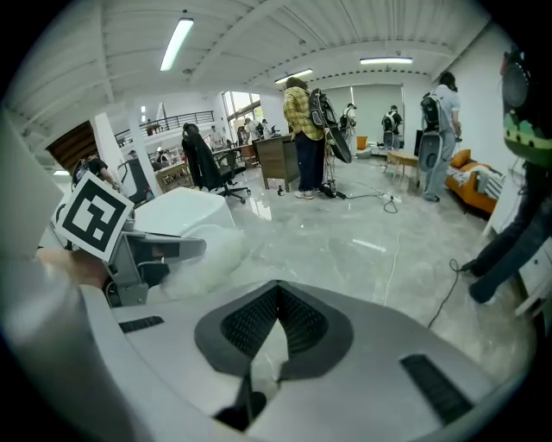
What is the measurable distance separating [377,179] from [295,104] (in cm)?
172.3

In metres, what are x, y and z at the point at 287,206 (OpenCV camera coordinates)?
(0.118, -0.135, 1.449)

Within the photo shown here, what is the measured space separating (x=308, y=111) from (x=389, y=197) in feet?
4.277

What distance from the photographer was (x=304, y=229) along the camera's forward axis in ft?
3.515

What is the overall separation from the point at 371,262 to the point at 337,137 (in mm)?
1271

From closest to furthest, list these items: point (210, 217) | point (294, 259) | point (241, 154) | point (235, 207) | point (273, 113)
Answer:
point (210, 217) < point (294, 259) < point (235, 207) < point (241, 154) < point (273, 113)

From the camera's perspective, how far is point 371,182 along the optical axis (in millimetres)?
1724

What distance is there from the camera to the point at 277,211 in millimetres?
1412

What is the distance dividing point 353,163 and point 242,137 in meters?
3.546

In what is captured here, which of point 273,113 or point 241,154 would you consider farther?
point 273,113

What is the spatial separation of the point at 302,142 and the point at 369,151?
349.3 centimetres

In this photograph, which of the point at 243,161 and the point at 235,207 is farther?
the point at 243,161

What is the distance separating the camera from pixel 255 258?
88.4 cm

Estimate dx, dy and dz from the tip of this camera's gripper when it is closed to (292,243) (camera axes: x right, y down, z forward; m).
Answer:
(0.124, 0.134, 0.845)

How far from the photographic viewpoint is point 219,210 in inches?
12.90

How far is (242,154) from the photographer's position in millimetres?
3982

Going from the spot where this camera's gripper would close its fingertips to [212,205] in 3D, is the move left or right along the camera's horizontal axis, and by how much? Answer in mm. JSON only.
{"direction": "left", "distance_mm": 173}

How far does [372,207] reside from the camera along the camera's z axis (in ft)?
3.842

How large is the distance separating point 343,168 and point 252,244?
8.568ft

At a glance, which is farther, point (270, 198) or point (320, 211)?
point (270, 198)

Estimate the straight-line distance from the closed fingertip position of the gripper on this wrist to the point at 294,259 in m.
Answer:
0.763

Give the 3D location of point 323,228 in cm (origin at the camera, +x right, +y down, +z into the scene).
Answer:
(38.2, 8.0, 104.5)

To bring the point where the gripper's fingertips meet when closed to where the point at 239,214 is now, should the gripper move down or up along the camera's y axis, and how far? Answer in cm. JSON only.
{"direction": "up", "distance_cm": 10.3}

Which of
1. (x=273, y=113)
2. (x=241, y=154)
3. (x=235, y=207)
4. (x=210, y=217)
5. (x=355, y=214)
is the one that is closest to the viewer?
(x=210, y=217)

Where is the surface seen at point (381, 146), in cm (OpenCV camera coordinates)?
(350.7, -243.2, 332.8)

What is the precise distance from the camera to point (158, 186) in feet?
7.469

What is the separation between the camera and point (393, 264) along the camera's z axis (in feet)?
2.033
